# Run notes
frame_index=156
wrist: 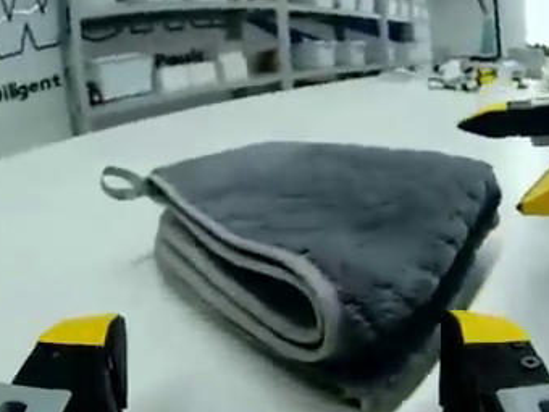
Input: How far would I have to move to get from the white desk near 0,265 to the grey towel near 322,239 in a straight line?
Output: 27 cm
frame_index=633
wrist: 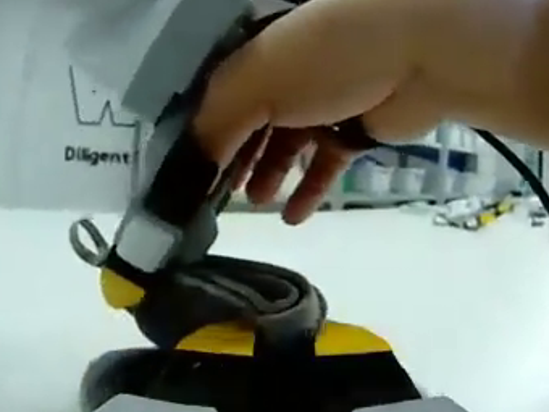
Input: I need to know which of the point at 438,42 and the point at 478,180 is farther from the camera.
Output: The point at 478,180
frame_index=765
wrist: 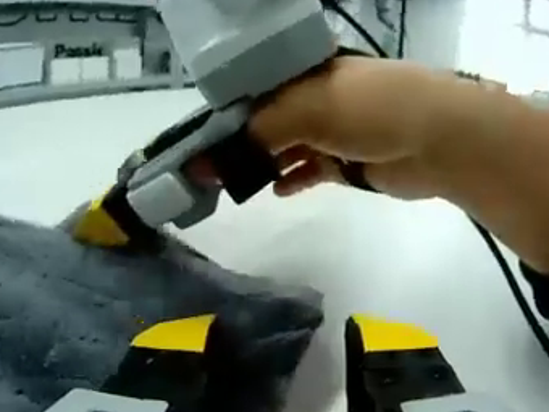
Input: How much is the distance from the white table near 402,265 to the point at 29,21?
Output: 274 cm
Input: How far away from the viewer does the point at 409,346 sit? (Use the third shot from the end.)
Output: 12 cm
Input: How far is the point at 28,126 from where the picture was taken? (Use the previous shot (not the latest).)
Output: 203 cm
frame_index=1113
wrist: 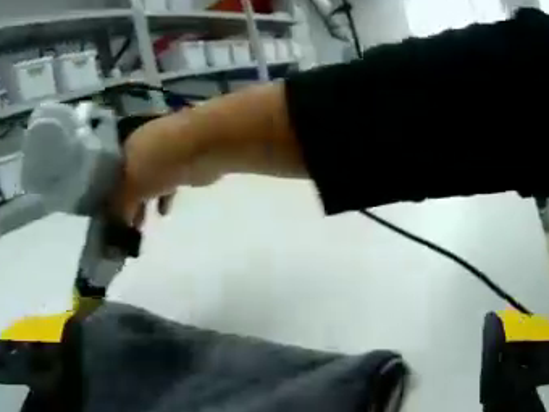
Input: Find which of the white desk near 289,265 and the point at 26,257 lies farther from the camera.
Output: The point at 26,257
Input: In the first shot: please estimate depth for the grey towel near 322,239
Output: 14 cm
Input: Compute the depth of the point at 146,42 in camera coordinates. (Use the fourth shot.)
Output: 228 cm
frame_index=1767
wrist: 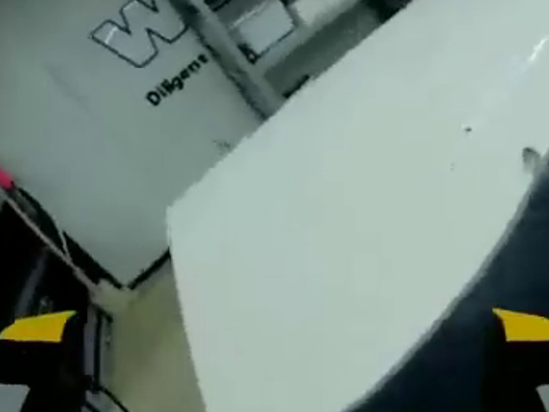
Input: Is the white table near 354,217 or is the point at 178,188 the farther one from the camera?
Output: The point at 178,188
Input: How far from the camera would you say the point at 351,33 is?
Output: 255 cm
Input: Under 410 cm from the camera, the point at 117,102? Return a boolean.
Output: True
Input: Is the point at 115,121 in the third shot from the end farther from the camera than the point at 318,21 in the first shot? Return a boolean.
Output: False
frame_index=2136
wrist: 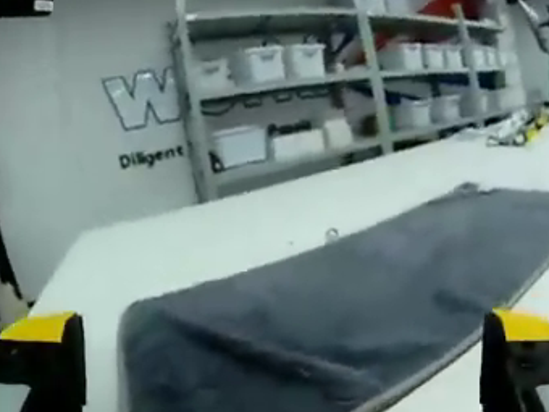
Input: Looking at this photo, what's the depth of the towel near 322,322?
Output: 34 cm
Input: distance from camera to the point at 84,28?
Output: 219 cm
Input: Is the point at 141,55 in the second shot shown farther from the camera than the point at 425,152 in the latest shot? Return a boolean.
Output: False
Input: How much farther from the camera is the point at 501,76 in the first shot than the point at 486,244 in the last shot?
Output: 67 cm
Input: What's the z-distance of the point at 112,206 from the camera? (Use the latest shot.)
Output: 248 cm
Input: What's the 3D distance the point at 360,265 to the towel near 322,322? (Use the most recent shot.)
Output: 14 cm
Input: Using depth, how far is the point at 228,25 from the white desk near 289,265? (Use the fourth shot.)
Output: 371 cm
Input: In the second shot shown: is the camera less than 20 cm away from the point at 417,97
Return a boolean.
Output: True
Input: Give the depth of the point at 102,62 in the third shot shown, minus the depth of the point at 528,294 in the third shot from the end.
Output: 185 cm
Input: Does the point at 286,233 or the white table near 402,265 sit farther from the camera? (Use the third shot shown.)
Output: The point at 286,233
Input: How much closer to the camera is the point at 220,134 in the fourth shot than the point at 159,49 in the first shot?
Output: 212 cm
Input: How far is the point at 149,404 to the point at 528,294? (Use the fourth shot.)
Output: 30 cm
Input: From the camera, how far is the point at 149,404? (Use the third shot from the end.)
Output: 19 cm
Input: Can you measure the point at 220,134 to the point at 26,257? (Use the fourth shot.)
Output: 63 cm
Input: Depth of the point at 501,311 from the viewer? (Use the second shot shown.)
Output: 36 cm
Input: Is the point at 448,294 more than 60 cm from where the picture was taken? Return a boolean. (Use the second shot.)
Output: False
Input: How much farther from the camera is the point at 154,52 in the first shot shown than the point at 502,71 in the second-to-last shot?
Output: 189 cm
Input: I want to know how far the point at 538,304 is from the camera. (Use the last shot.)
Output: 25 cm
